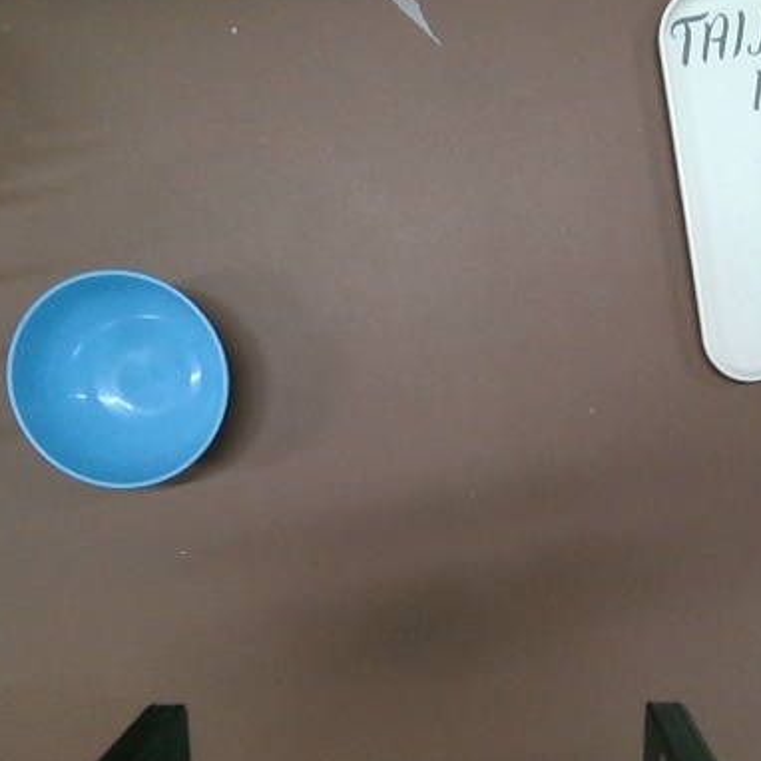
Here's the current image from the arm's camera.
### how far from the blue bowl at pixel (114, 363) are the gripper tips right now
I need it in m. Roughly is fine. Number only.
0.42

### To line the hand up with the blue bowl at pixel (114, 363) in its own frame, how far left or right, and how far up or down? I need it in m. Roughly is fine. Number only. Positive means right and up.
-0.22, 0.07

